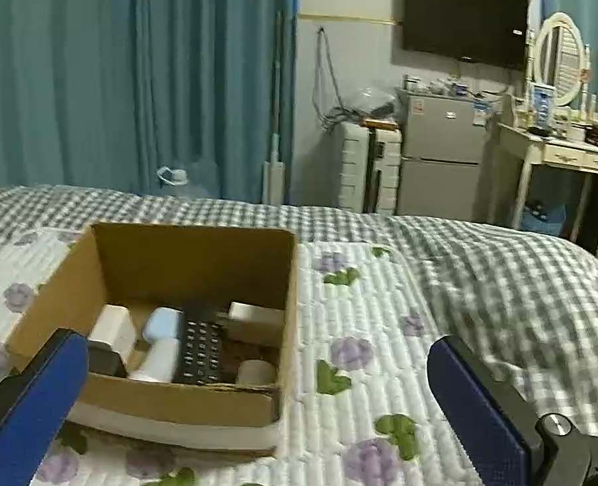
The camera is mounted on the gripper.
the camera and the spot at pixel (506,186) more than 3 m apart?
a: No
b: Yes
a: No
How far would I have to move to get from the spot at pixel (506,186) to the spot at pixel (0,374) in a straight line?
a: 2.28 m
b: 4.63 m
a: 2.28 m
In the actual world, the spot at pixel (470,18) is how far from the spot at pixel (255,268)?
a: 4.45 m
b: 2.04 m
b: 2.04 m
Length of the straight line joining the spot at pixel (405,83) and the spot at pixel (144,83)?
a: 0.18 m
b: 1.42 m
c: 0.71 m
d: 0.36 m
b: 1.42 m
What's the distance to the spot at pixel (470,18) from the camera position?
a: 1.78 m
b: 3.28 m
a: 1.78 m
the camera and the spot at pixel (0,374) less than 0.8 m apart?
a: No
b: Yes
b: Yes
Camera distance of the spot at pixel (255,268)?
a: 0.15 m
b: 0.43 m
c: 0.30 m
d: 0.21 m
b: 0.43 m
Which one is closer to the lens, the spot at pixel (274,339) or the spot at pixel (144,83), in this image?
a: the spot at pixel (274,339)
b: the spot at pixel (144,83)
a: the spot at pixel (274,339)
